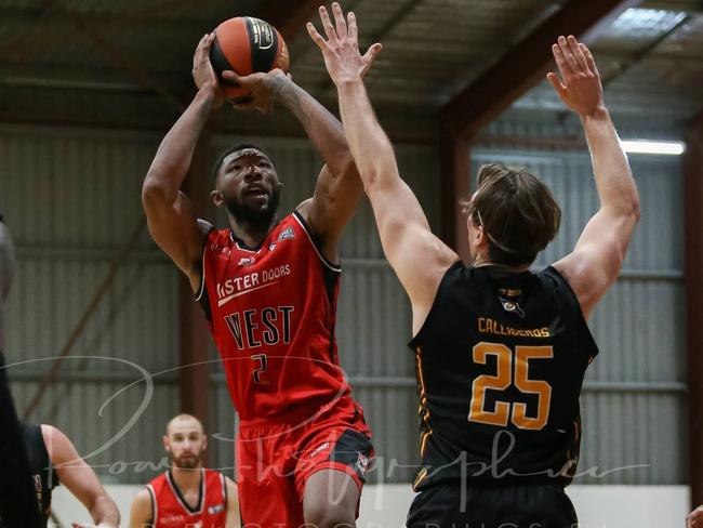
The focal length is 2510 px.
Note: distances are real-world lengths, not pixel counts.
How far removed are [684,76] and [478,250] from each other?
30.5 meters

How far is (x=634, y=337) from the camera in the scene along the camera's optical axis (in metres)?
38.2

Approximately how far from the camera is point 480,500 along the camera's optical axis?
7.43 meters

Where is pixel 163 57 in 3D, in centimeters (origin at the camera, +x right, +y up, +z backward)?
(-260, 285, -3476)

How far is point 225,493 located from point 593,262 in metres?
13.5

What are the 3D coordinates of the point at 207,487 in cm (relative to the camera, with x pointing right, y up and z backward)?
(-121, -188, -2110)

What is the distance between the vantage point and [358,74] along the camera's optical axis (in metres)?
8.38

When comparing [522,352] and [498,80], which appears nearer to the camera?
[522,352]

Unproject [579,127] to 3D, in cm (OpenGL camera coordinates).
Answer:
(350, 210, -3855)

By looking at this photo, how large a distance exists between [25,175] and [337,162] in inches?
895

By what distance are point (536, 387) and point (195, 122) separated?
4.92 metres

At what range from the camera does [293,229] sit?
12.5 meters

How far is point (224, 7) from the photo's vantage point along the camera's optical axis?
32174 millimetres

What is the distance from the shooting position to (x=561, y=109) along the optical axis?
1507 inches

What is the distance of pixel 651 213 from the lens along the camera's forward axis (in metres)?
38.9

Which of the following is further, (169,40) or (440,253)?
(169,40)

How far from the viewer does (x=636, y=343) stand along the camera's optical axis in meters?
38.2

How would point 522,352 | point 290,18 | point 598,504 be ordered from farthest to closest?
1. point 598,504
2. point 290,18
3. point 522,352

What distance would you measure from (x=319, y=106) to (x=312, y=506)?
1911mm

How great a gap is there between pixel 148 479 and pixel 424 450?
88.4 ft

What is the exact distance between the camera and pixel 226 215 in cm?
3559

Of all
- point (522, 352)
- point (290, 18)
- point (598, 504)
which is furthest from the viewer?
point (598, 504)
